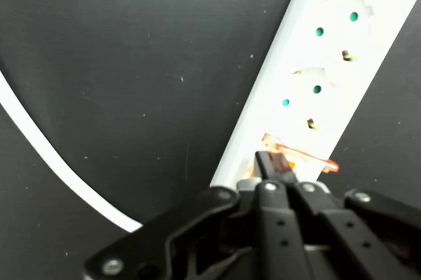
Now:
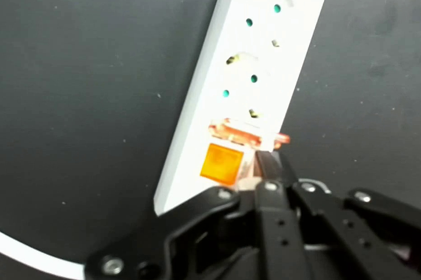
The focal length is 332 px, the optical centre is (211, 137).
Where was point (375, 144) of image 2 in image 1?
[402, 168]
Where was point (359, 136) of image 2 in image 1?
[386, 156]
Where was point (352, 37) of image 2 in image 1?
[407, 50]
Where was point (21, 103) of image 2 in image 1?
[58, 65]
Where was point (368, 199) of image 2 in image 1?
on the gripper
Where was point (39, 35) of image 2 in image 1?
[79, 5]
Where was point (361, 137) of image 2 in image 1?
[388, 157]
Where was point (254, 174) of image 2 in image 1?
moved
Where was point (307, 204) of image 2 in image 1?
on the gripper
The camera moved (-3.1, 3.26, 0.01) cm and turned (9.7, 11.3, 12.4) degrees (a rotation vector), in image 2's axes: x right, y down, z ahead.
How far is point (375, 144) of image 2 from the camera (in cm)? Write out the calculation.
Same point in image 1: (402, 168)
Lens distortion: small
With the camera's turn undone = (402, 168) rotated by (-9.7, -11.3, -12.4) degrees = (334, 188)
Parallax in y = 188 - 144 = 44 px
Pixels from centre = 188 - 137 = 51 px
Depth = (focal length · move down - pixels from centre · move ahead) / parallax = (332 · 3.26 - 51 · 0.01) / 44 = (1082.32 - 0.51) / 44 = 1081.81 / 44 = 24.6 cm
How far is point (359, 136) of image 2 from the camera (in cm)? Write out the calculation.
Same point in image 1: (386, 156)
Lens distortion: small
With the camera's turn undone = (386, 156) rotated by (-9.7, -11.3, -12.4) degrees = (317, 180)
Parallax in y = 180 - 136 = 44 px
Pixels from centre = 180 - 137 = 43 px
Depth = (focal length · move down - pixels from centre · move ahead) / parallax = (332 · 3.26 - 43 · 0.01) / 44 = (1082.32 - 0.43) / 44 = 1081.89 / 44 = 24.6 cm
